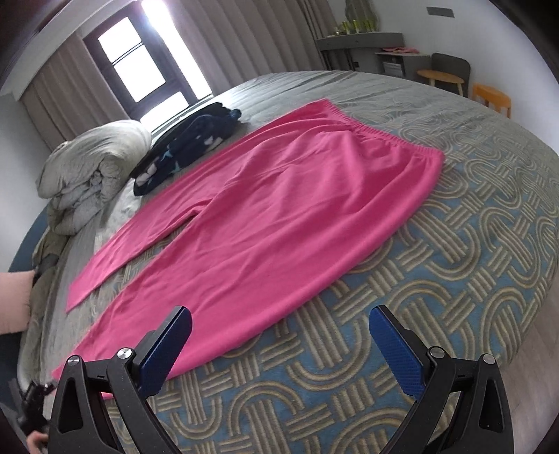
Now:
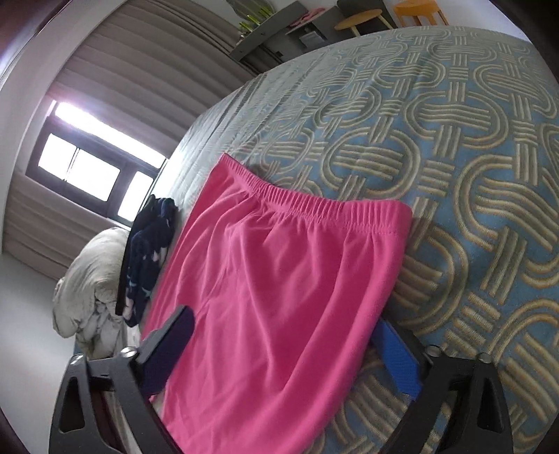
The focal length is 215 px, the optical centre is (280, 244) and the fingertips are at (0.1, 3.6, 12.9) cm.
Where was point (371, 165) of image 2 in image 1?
[427, 141]
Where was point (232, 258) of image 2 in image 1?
[329, 144]
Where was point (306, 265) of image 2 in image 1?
[390, 156]
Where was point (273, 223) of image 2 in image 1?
[366, 139]
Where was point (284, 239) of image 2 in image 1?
[377, 144]
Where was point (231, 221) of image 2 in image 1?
[326, 130]
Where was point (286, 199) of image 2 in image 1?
[378, 132]
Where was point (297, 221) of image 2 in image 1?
[385, 141]
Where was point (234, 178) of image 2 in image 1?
[328, 114]
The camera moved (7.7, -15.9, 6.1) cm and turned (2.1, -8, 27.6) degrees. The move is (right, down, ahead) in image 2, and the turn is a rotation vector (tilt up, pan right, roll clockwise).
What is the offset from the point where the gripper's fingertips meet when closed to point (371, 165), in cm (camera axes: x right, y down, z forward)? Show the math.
In image 1: (427, 141)
Lens distortion: too large to triangulate
Depth ≈ 13.7 cm
Right of the camera ≈ 6.5 cm
Down from the camera ≈ -5.6 cm
From the fingertips = (right, down, depth) - fingertips = (6.5, -5.6, 13.7) - (0.1, 3.6, 12.9) = (6.4, -9.2, 0.8) cm
Would the fingertips close on that exact spot? no
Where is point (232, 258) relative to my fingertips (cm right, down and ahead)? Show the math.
In image 1: (329, 144)
Lens distortion: too large to triangulate
Depth ≈ 19.9 cm
Right of the camera = (x - centre x) * depth / focal length = (232 - 280) * 19.9 / 215 = -4.4 cm
Down from the camera = (y - centre y) * depth / focal length = (258 - 244) * 19.9 / 215 = 1.3 cm
From the fingertips = (right, down, depth) - fingertips = (-4.4, 1.3, 19.9) - (0.1, 3.6, 12.9) = (-4.5, -2.3, 7.0) cm
Would the fingertips close on that exact spot? no
